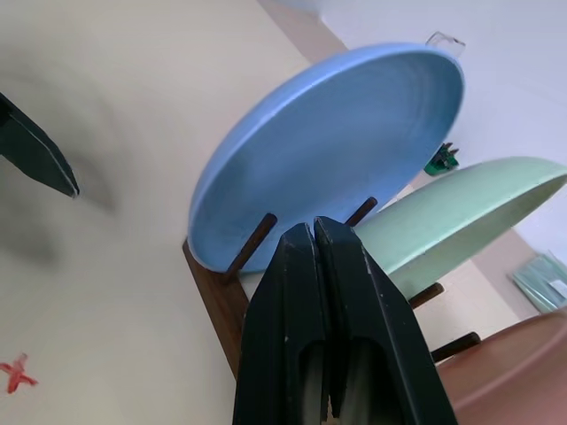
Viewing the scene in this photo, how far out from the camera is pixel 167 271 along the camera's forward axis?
250 millimetres

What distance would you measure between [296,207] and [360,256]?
0.171 m

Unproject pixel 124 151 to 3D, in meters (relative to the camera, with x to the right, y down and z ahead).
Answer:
(-0.131, -0.051, 0.294)

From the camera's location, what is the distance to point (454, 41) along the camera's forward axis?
1.918 feet

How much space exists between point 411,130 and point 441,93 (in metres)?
0.036

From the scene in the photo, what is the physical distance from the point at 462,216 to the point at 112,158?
26.1cm

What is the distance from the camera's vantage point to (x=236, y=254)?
23.9 centimetres

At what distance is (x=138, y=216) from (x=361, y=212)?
16.8 centimetres

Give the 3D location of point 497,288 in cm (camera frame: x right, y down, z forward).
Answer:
(27.6, 9.6, 43.9)

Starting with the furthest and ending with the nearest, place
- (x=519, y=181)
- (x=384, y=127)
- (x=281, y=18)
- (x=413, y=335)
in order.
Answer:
1. (x=281, y=18)
2. (x=384, y=127)
3. (x=519, y=181)
4. (x=413, y=335)

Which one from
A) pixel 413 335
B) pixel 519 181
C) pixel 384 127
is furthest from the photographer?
pixel 384 127

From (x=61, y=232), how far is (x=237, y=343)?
0.137 metres

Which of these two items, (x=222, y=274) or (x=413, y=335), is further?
(x=222, y=274)

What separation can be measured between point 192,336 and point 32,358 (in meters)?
0.088

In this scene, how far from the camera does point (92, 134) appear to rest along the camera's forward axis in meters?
0.289

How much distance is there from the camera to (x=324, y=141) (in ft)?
0.654

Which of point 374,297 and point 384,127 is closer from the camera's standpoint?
point 374,297

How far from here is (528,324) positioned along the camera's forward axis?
0.577ft

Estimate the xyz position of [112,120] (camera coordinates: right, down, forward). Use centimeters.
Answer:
(-14.9, -8.1, 30.8)

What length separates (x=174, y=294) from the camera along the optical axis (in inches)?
9.51

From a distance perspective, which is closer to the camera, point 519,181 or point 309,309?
point 309,309

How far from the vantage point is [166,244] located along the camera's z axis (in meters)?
0.262

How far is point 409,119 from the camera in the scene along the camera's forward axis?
0.740 feet
